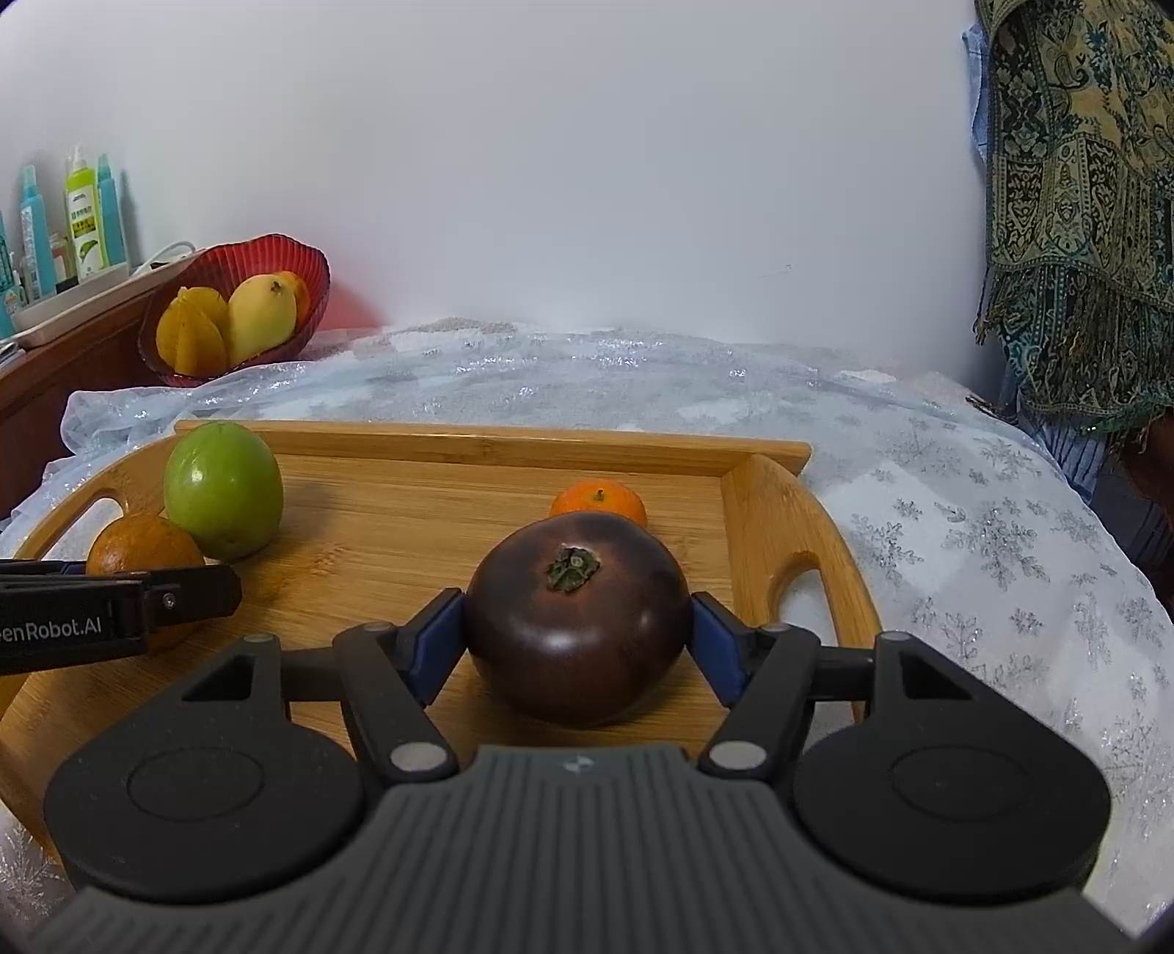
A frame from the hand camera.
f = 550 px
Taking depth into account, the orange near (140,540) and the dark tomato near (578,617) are 16.5 centimetres apart.
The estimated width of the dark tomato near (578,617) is 5.7 centimetres.
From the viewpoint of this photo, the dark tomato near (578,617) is 12.2 centimetres away.
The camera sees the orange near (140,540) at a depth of 15.2 centimetres.
